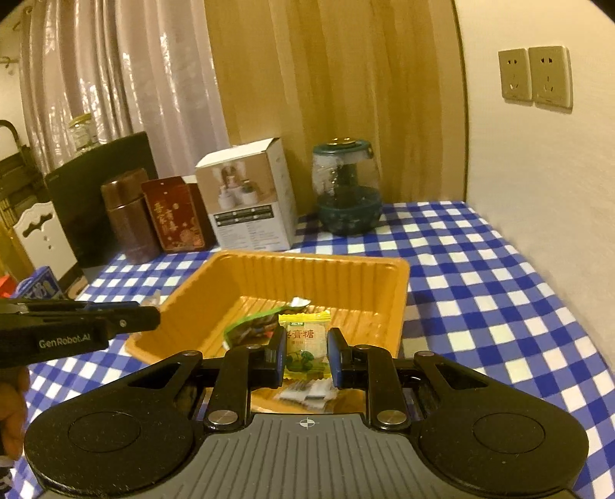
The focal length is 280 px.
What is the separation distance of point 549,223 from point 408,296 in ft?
0.813

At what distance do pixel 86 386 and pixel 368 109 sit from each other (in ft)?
2.216

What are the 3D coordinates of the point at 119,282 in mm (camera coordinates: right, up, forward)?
(-392, -36, 509)

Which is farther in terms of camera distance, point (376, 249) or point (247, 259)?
point (376, 249)

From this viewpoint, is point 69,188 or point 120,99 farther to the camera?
point 120,99

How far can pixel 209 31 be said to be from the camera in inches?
16.10

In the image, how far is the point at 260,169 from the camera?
1.430 feet

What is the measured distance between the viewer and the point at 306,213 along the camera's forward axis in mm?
625

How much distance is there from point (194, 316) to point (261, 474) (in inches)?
13.41

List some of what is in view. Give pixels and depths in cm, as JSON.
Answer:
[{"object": "yellow-green candy packet", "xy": [306, 341], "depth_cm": 14.1}]

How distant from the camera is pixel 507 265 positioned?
0.372 metres

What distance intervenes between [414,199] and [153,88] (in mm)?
1462

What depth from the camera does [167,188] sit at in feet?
1.618

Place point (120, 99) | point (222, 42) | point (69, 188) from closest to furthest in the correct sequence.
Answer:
point (222, 42), point (69, 188), point (120, 99)

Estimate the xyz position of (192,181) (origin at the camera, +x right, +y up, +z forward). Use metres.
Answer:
(-0.220, 0.161, 0.505)

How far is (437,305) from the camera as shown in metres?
0.338

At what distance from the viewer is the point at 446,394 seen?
6.1 centimetres

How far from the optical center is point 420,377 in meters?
0.077
